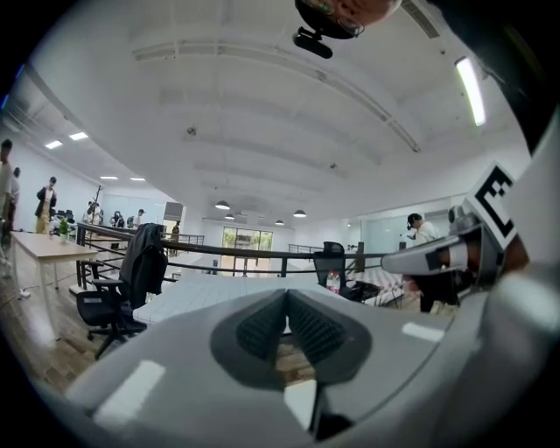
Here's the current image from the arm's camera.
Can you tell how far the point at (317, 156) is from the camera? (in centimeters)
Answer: approximately 332.8 cm
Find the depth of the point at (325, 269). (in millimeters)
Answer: approximately 1394 mm
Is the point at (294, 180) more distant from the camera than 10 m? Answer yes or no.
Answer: no
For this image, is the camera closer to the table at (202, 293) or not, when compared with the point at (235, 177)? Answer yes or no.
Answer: yes
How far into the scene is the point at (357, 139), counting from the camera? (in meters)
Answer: approximately 2.496 m
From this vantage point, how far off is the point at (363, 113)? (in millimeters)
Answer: approximately 1775 mm
